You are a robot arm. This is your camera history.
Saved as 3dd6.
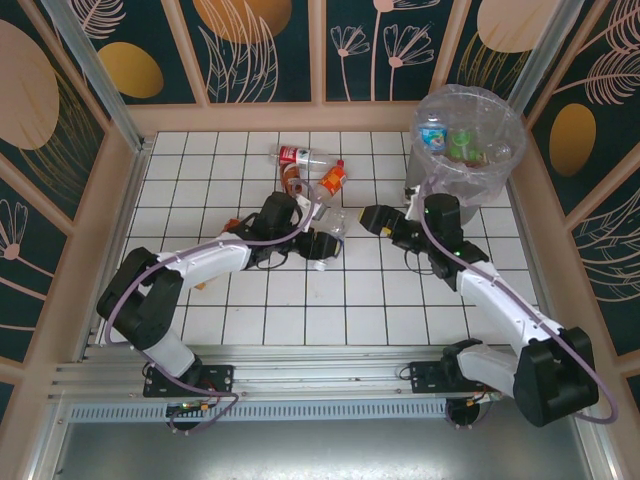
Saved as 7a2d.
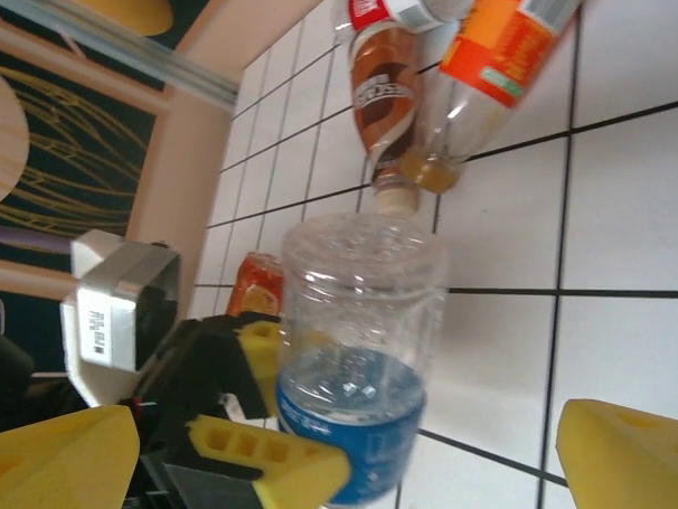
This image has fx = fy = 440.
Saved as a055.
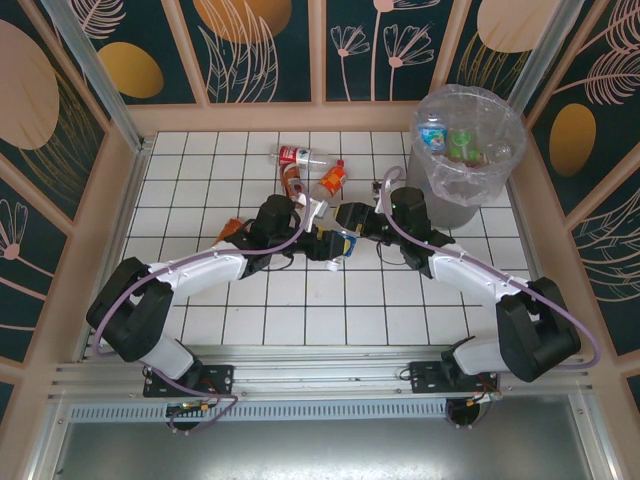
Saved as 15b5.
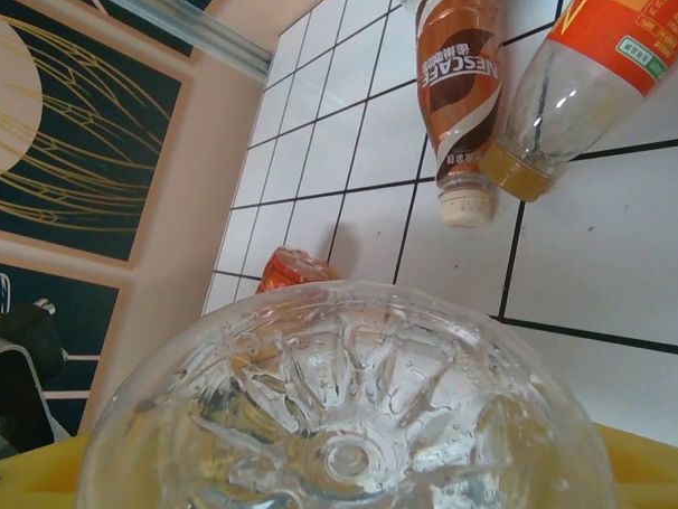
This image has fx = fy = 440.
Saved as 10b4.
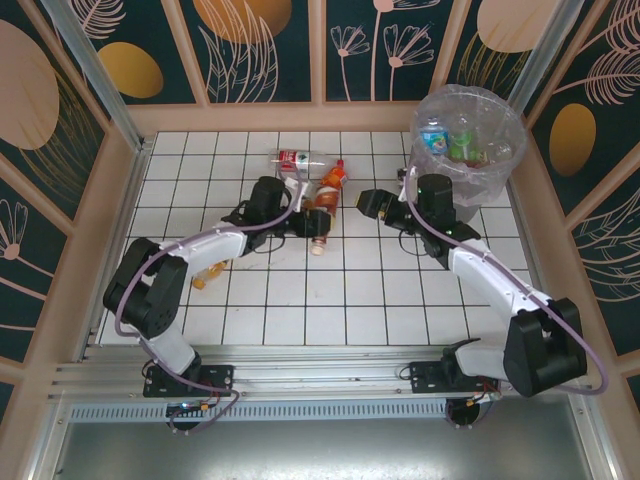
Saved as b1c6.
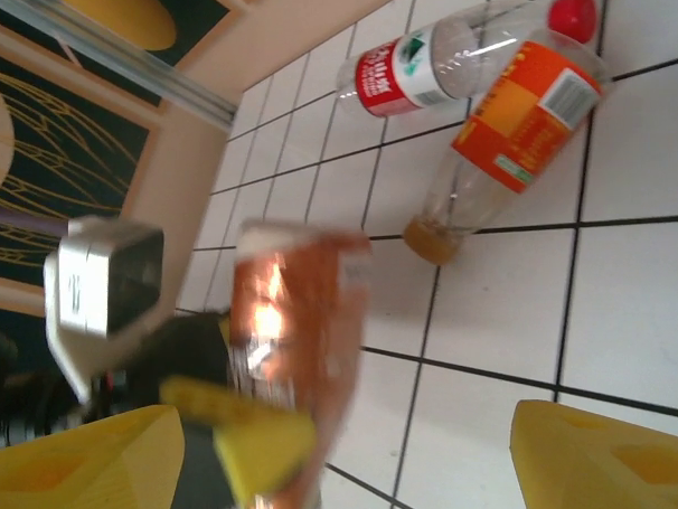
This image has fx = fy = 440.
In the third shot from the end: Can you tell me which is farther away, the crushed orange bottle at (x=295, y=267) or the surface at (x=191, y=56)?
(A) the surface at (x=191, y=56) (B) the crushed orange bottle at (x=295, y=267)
A
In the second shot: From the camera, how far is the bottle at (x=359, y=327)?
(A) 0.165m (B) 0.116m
A
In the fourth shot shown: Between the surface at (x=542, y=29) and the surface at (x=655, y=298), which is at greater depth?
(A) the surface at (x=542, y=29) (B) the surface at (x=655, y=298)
A
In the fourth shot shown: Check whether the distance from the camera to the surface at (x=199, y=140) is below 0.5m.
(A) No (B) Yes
A
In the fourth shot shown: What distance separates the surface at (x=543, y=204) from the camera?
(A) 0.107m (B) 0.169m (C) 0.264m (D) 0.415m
C
